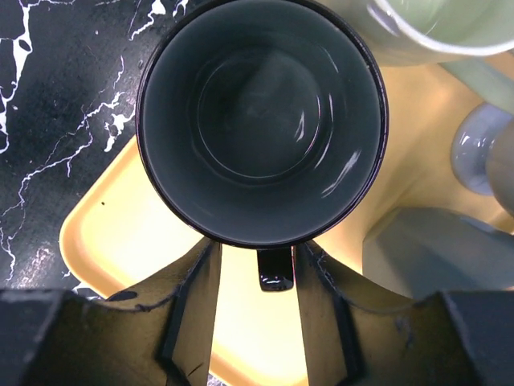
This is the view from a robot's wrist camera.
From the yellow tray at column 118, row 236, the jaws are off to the right as seen in the photo.
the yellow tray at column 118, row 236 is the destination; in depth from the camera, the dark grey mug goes farther
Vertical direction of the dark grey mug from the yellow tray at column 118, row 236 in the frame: up
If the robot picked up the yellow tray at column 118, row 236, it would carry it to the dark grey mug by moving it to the right in the frame.
